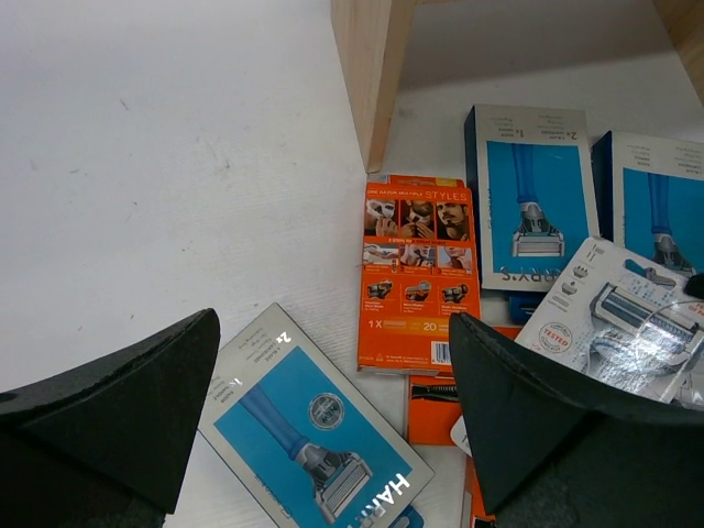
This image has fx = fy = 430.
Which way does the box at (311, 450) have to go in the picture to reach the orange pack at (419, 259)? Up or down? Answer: Up.
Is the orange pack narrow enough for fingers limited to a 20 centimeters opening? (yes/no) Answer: Yes.
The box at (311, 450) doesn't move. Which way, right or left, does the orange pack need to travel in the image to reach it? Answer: Left.
